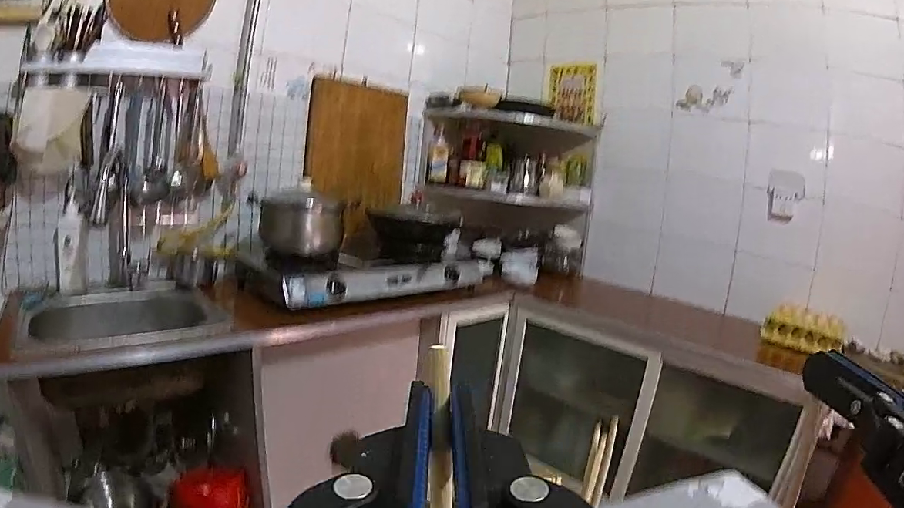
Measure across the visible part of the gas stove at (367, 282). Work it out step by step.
Physical size ≈ 63.4 cm
Edges: (235, 272), (446, 289)
Size in the image = sqrt((446 - 235)^2 + (289 - 272)^2) = 212 px
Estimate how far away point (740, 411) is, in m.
1.109
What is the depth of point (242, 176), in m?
1.379
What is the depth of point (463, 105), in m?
1.843
